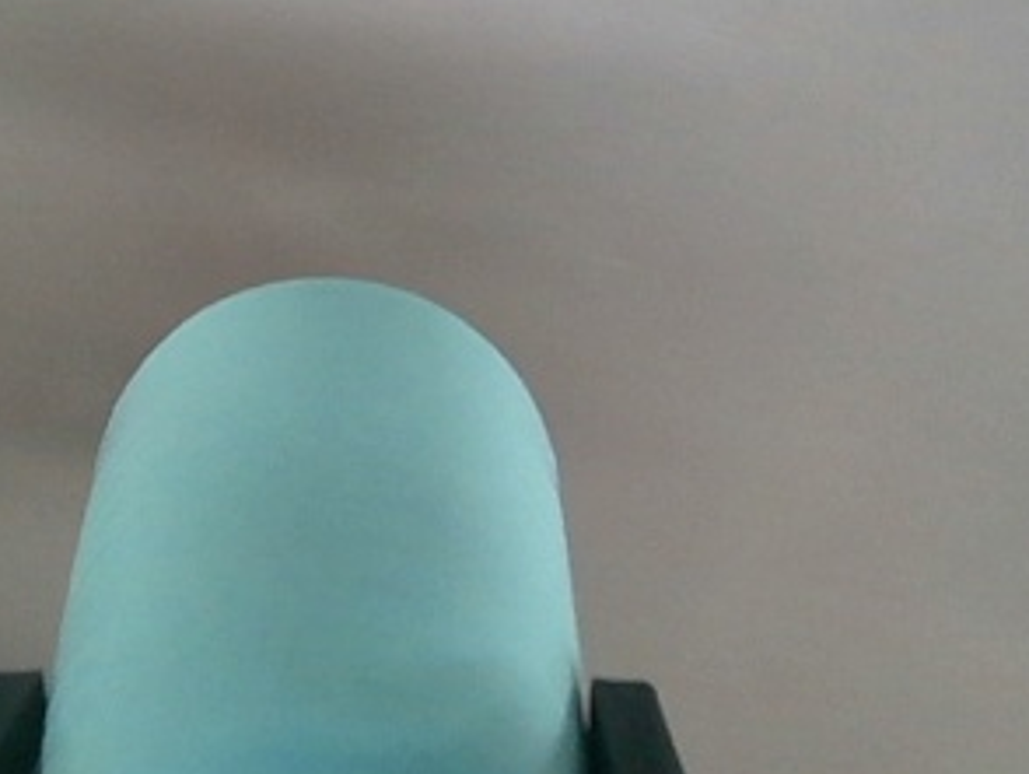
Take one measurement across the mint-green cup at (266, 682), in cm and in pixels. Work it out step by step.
Real span ≈ 5.6 cm
Endpoints: (54, 682), (575, 682)
Span in the image = 575 - 54 = 521 px
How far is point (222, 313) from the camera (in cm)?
20.4
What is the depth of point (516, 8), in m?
0.366
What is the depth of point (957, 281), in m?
0.391
